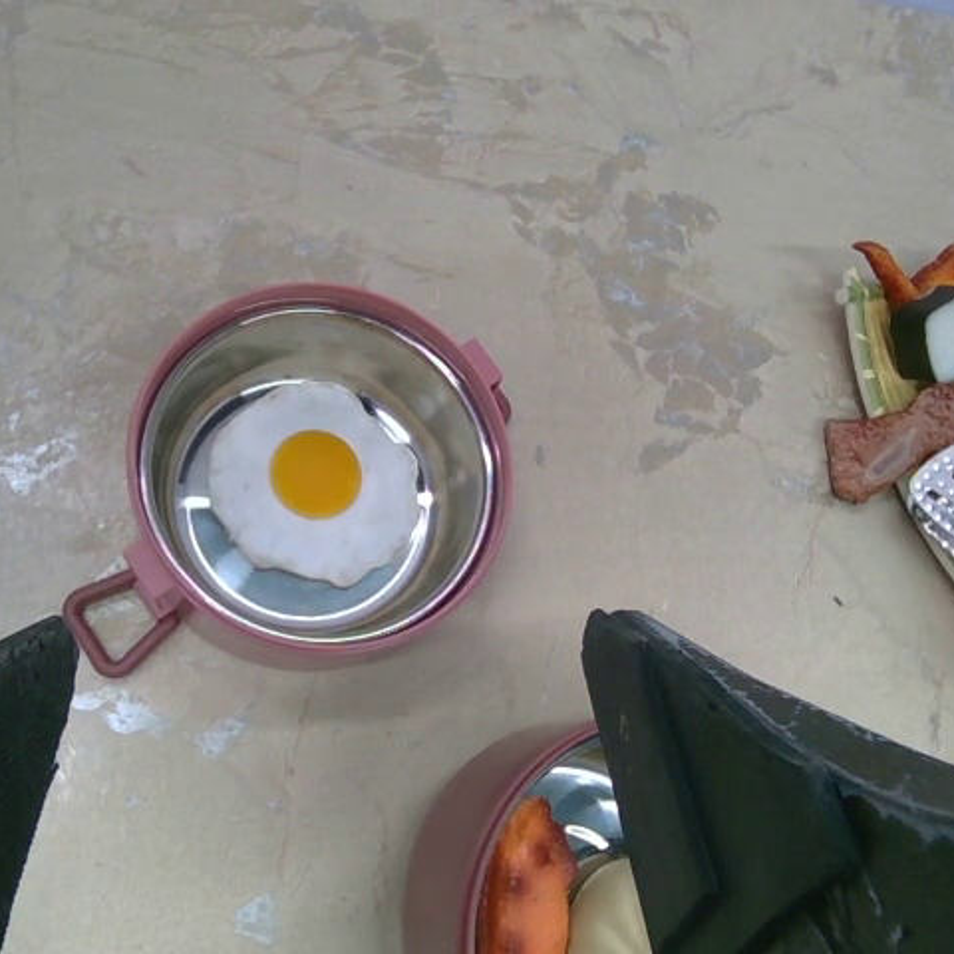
**Tell me the along-axis distance from the gripper's tips to the egg bowl at pixel [152, 428]. Tell me briefly.**
About 144 millimetres along the axis.

**Relative to my gripper, is the egg bowl at pixel [152, 428] on the left or the right? Tell me briefly.**
Easy: left.

